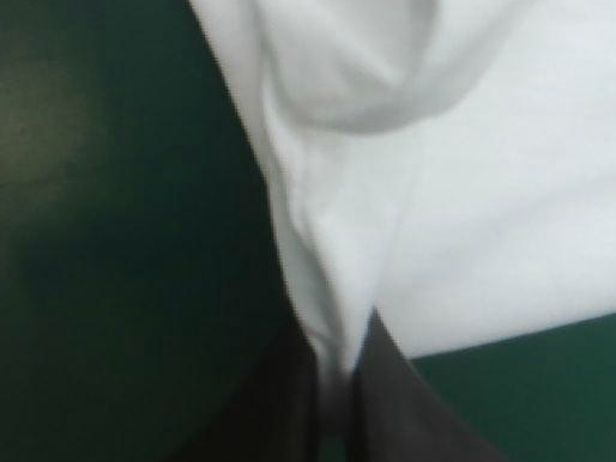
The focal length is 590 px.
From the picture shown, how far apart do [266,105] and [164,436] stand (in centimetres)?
7.4

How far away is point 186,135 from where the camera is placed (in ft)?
0.35

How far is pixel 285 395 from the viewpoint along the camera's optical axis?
85 mm

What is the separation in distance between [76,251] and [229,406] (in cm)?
5.1

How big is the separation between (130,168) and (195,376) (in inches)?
1.81

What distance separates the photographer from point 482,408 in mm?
133

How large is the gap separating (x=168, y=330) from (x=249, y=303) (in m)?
0.02

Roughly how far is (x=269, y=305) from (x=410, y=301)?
0.03 metres

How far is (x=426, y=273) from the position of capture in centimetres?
11.8

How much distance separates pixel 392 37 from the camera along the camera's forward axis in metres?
0.11

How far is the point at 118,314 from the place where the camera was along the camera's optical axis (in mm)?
120

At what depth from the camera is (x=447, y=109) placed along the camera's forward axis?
0.12 metres

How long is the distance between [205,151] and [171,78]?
0.01 metres

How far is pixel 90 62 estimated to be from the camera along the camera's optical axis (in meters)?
0.10

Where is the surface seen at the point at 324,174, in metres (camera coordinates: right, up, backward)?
(0.003, 0.011, -0.113)

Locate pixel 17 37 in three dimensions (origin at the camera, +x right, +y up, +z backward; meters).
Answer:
(-0.049, 0.033, -0.101)

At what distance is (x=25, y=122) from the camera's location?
0.347 feet

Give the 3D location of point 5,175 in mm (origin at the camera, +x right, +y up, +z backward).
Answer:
(-54, 10, -109)
